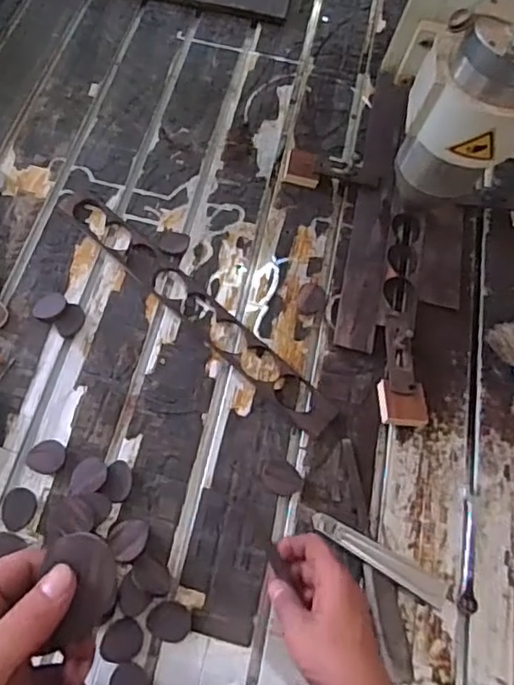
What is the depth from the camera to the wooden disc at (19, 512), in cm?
64.4
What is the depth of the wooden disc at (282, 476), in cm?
66.3
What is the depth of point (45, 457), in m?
0.67
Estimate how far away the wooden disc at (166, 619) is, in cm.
59.6
